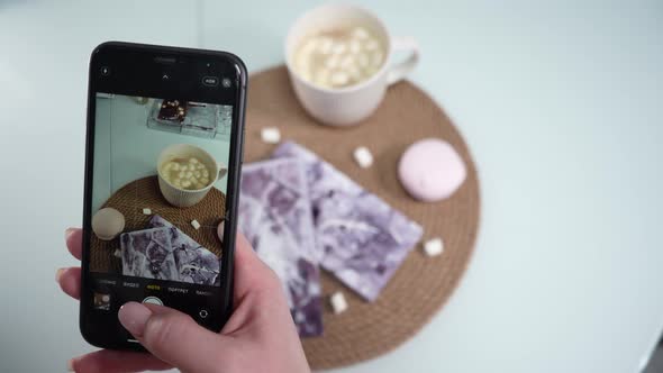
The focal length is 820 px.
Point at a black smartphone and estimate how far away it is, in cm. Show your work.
Position in the image: (161, 185)
Edge pixels: (141, 349), (172, 48)
Size in the image = sqrt((172 - 141)**2 + (349 - 48)**2) = 303 px
Actual size ~ 14.7 cm
Depth = focal length * actual size / size in the image = 820 * 14.7 / 303 = 39.8 cm
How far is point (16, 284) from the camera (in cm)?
49.6
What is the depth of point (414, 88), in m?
0.528
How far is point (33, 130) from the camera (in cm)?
52.1
